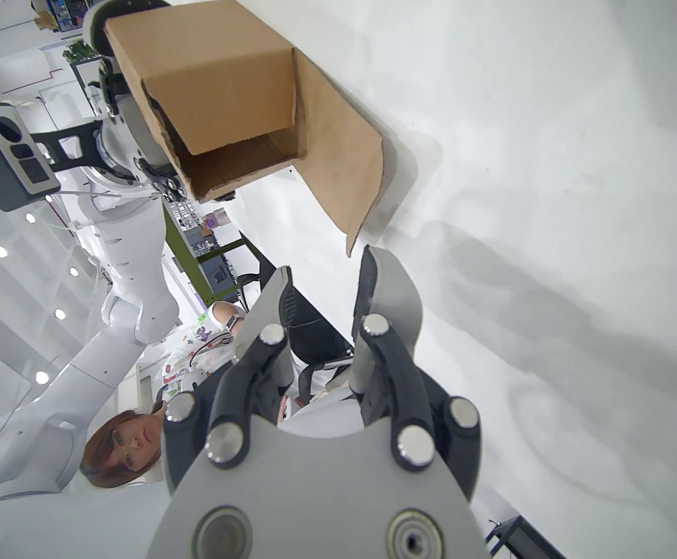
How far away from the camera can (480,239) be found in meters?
0.10

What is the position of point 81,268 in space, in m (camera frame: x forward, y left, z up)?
(5.189, 5.432, -0.093)

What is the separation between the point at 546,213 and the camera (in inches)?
2.83

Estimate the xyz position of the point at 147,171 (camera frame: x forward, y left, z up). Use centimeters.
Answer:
(19.3, 14.5, 7.3)

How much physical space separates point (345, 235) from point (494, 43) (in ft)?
0.46

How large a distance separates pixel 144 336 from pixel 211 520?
1.790ft

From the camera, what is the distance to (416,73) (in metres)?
0.08

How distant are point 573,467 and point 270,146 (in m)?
0.26

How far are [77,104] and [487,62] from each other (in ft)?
23.51

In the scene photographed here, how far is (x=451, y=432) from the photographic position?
0.06 meters

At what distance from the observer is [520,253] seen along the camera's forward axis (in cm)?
8.4

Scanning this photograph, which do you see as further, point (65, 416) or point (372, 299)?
point (65, 416)

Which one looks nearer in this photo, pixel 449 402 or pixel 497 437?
pixel 449 402

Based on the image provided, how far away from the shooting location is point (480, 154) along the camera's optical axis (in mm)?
80

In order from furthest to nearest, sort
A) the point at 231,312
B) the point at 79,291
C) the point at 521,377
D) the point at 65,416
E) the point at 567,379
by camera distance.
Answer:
the point at 79,291 → the point at 231,312 → the point at 65,416 → the point at 521,377 → the point at 567,379

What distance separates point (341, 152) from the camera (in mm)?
140

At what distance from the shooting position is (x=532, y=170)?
70 millimetres

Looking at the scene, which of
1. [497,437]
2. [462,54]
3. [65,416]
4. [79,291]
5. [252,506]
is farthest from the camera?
[79,291]

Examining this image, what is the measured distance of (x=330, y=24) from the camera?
0.10 m

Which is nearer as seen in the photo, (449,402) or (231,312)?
(449,402)

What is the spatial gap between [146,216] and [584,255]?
1.528 feet

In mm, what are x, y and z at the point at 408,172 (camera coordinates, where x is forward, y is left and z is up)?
(110, -34, 41)

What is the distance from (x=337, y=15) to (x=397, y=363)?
0.442 ft
